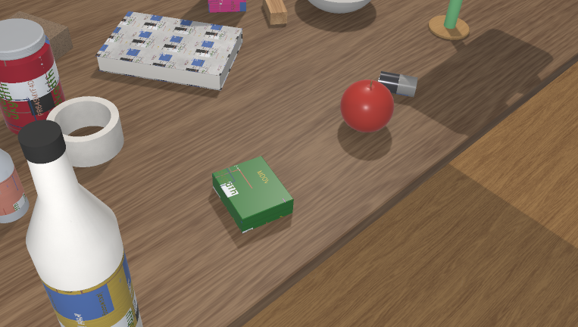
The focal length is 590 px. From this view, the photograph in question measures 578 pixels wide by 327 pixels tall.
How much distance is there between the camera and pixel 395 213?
1.58m

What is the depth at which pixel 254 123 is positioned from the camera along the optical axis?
35.71 inches

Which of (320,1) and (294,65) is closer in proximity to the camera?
(294,65)

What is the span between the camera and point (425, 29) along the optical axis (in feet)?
3.69

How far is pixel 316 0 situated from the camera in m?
1.10

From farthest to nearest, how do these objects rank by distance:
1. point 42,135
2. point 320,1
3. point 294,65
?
point 320,1
point 294,65
point 42,135

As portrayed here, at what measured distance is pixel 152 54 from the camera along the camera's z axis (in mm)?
971

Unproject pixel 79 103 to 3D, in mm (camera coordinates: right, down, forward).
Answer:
(-302, -87, 851)

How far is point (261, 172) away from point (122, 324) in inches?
11.25

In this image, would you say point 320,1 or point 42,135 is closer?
point 42,135

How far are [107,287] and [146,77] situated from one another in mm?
513

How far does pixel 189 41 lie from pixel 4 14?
1.207 ft

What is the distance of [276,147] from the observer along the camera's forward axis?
872mm

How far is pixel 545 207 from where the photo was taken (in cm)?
162.5

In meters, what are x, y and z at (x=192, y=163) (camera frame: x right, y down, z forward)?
(-0.138, 0.000, 0.840)

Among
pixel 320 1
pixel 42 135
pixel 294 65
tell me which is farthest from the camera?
pixel 320 1

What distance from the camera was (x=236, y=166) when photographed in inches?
31.51

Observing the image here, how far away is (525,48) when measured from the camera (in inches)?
43.08

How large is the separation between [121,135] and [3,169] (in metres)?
0.18

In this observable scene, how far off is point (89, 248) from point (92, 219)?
0.079 feet

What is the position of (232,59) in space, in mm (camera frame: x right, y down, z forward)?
(-98, -179, 1010)

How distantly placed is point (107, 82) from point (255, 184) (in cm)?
34.9
